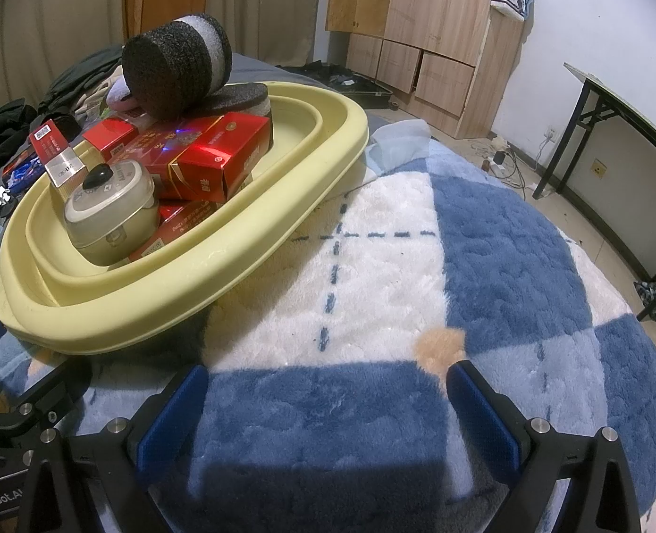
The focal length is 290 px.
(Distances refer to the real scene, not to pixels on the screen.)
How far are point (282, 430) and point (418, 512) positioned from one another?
0.190 ft

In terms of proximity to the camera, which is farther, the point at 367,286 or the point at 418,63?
the point at 418,63

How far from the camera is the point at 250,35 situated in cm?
132.4

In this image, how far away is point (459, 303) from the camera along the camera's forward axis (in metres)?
0.125

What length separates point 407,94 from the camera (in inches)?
60.94

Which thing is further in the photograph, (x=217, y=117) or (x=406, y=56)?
(x=406, y=56)

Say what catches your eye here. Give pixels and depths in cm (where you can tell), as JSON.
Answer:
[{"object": "blanket", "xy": [488, 241], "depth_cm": 15.0}, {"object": "black-legged worktop", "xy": [629, 120]}, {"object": "wooden wardrobe", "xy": [432, 30]}, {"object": "basin", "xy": [210, 284]}]

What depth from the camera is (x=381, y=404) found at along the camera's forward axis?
0.099m

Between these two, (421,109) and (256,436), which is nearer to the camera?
(256,436)

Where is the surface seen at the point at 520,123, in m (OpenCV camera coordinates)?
(1.213, -0.925, 1.415)

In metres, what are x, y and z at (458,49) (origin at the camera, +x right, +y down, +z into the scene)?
(0.708, -1.184, 1.159)

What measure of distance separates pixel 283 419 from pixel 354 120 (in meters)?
0.147

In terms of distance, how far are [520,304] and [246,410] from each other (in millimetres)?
136

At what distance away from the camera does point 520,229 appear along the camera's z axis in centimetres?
16.1

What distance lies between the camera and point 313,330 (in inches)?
4.51

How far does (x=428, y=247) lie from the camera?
0.464 ft

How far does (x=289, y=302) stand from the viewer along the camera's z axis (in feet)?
0.399

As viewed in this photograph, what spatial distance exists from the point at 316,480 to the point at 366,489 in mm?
18
